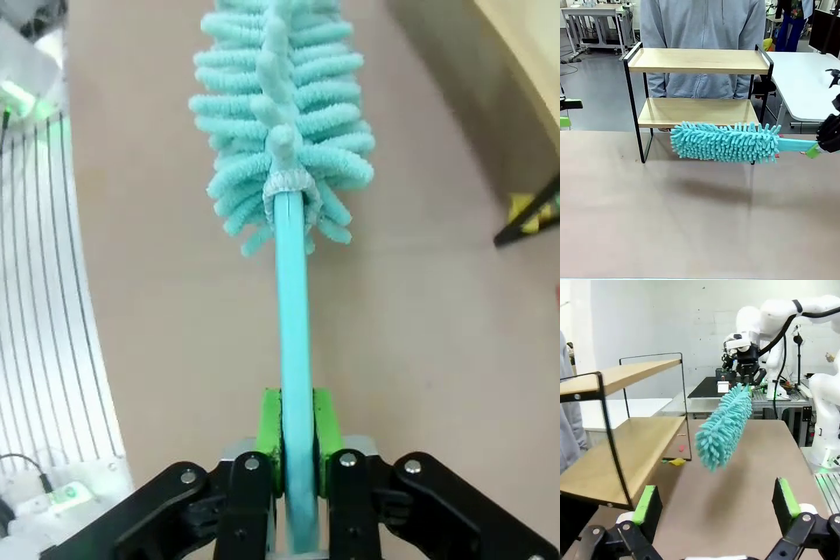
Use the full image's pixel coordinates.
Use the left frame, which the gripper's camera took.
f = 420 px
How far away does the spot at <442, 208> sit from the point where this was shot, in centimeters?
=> The camera is 37.0cm from the spot at <442, 208>.
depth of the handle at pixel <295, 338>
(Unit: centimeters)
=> Its depth is about 12.5cm.
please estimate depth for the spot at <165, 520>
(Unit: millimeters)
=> About 88mm.
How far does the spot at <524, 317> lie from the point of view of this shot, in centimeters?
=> Roughly 34.0cm from the viewpoint.
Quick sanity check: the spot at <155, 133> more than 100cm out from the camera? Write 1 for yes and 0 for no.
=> 0
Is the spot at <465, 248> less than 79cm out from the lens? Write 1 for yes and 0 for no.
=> 1
